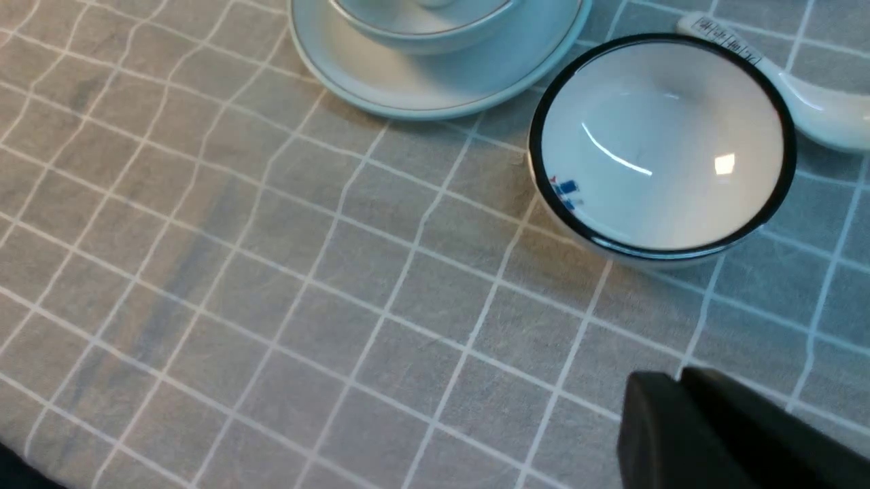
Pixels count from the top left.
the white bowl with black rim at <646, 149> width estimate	114 millimeters
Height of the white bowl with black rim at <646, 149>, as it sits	52 millimeters
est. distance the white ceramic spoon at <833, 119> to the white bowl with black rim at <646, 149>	97 millimeters
